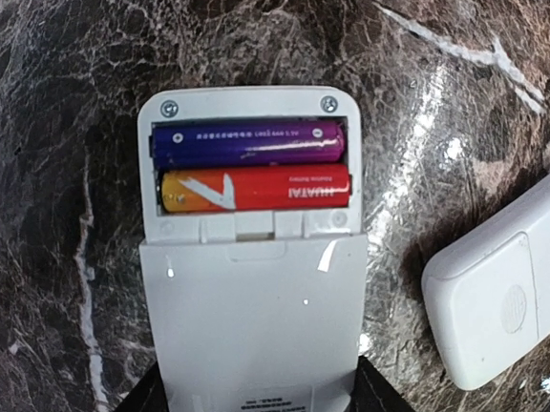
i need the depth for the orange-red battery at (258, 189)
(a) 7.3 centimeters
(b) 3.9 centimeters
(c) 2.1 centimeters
a

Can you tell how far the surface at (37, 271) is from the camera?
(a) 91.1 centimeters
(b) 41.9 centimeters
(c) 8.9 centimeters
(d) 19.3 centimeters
c

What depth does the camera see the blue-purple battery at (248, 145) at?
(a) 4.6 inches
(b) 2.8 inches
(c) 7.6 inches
b

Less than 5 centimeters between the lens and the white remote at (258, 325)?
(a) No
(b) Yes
a

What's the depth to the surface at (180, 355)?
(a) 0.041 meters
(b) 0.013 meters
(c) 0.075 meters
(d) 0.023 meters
c

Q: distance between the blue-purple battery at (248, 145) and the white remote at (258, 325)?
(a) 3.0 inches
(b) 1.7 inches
b

